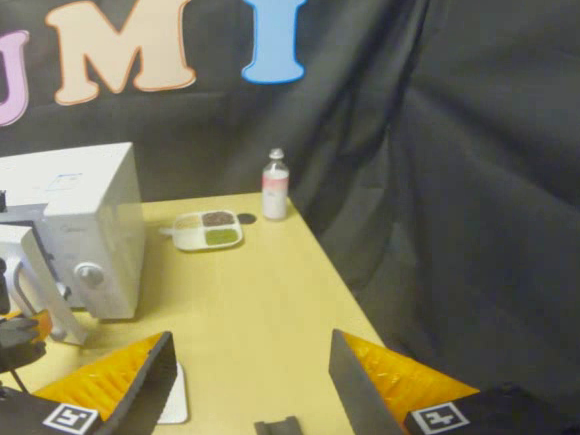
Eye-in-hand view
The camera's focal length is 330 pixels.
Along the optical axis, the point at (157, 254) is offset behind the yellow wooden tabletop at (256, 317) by 0.140 meters.
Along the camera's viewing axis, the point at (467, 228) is 0.685 meters out.
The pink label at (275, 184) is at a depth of 0.744 meters.
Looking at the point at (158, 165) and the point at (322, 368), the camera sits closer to the point at (322, 368).
